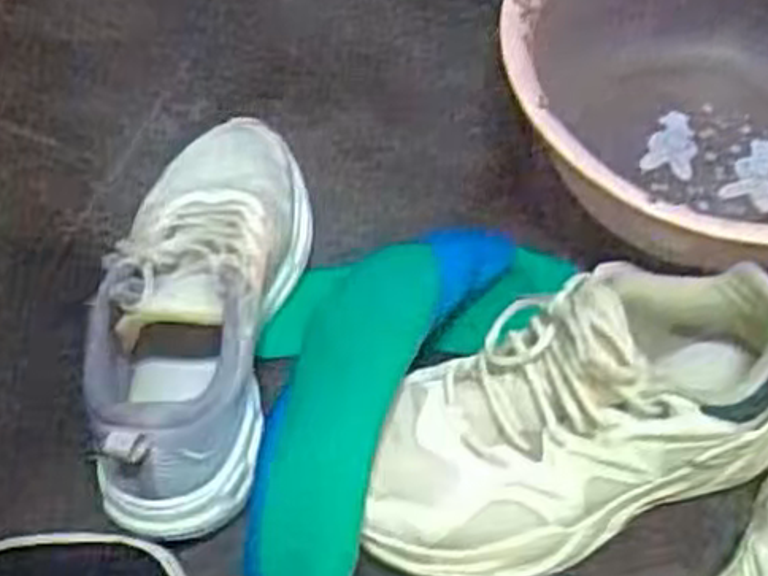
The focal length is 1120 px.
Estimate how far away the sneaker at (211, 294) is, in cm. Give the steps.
Edges: (241, 118), (135, 535)
Physical size across the line of sight: about 23.9 cm
Apparent size = sqrt((241 - 135)^2 + (535 - 118)^2) = 430 px
Depth = focal length * physical size / apparent size = 1120 * 23.9 / 430 = 62.3 cm
